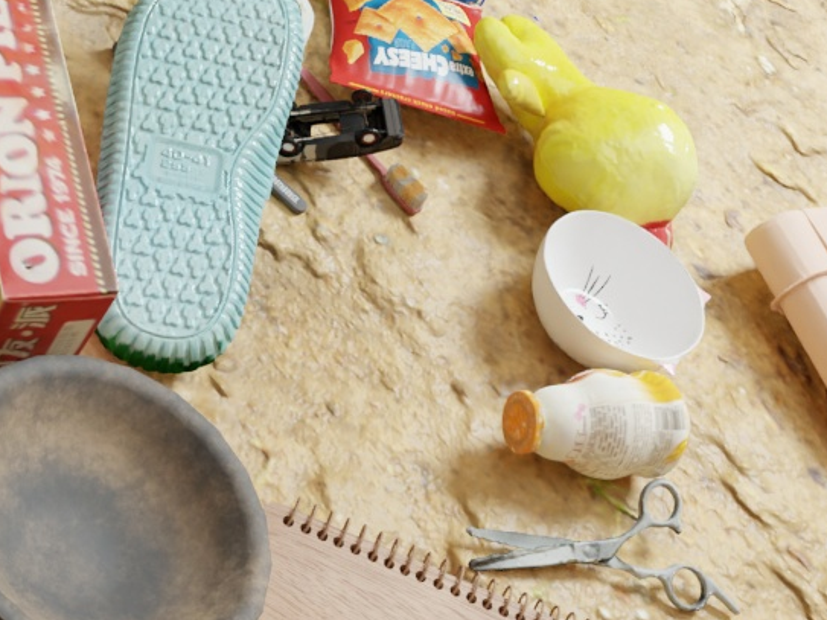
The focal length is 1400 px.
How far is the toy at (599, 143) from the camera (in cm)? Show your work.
Endpoints: (473, 40), (697, 182)
Real size: about 18.6 cm
Size in pixels = sqrt((697 - 473)^2 + (182 - 40)^2) = 265 px
Distance = focal length * real size / size in pixels = 1400 * 18.6 / 265 = 98.3 cm
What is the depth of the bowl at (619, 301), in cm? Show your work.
Endpoints: (532, 296), (709, 296)
Real size: about 11.3 cm
Size in pixels = 709 - 532 = 177 px
Distance = focal length * real size / size in pixels = 1400 * 11.3 / 177 = 89.4 cm
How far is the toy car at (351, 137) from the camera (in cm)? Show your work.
Endpoints: (282, 138), (404, 128)
Real size: about 7.9 cm
Size in pixels = sqrt((404 - 282)^2 + (138 - 128)^2) = 122 px
Distance = focal length * real size / size in pixels = 1400 * 7.9 / 122 = 90.7 cm
